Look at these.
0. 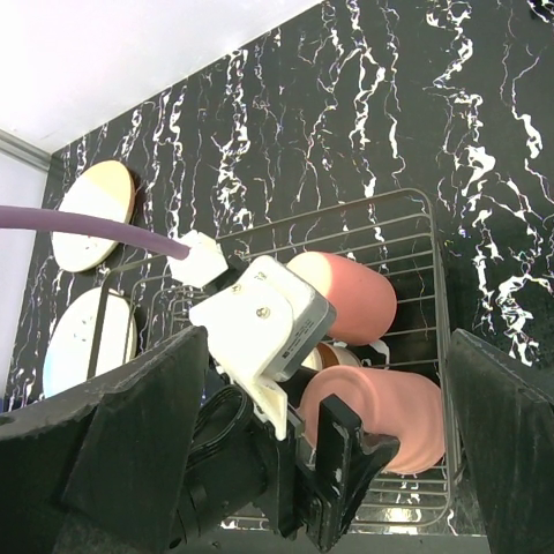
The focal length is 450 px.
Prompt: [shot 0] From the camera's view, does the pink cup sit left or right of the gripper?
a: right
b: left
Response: a

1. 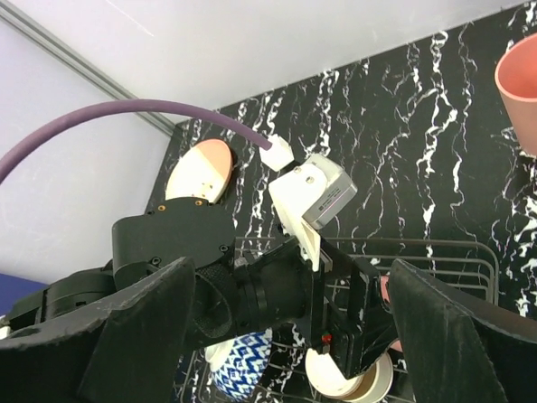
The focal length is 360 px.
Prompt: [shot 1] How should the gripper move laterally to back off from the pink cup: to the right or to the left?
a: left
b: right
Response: a

